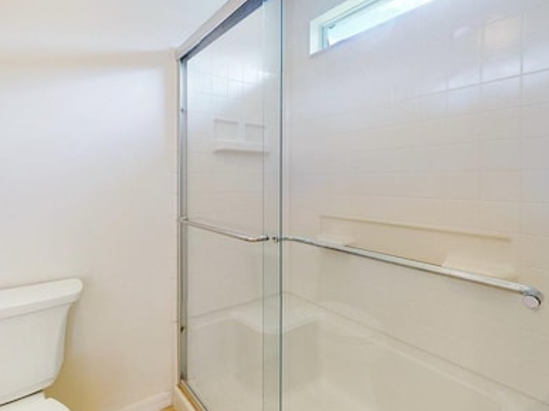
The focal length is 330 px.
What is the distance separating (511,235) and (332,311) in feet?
2.71

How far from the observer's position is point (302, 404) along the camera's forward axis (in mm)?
1521

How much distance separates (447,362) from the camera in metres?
1.31

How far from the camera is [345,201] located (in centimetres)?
164

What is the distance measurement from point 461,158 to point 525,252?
1.16 ft

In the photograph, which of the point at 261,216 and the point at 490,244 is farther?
the point at 261,216

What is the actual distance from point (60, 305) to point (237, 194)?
2.69 feet

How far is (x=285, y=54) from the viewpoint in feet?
5.91

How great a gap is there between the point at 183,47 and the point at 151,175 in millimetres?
625

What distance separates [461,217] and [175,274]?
1.25 metres

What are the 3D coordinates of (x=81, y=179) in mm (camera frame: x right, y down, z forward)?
(-824, -119, 1314)

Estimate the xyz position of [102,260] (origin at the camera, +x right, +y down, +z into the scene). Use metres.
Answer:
(-0.76, 0.23, 1.40)

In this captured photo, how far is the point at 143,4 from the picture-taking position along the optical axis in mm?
1407

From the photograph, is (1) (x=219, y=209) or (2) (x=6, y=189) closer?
(2) (x=6, y=189)

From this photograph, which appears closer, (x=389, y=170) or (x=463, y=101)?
(x=463, y=101)

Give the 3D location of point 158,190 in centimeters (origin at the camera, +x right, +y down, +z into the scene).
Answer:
(-57, -8, 153)

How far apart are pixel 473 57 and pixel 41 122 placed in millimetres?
1622

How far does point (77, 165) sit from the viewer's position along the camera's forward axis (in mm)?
1299

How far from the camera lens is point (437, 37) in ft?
4.07

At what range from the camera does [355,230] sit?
1.61 m

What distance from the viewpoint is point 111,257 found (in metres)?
1.42
